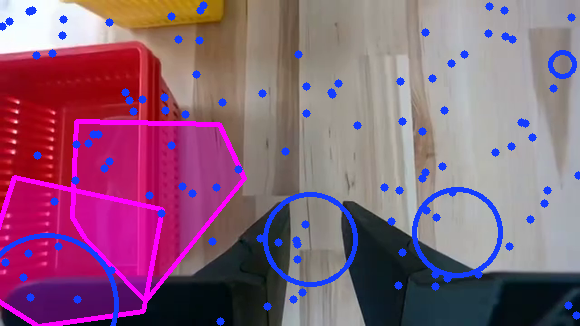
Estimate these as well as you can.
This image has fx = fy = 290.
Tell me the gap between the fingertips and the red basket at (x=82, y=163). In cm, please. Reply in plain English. 21.7 cm.
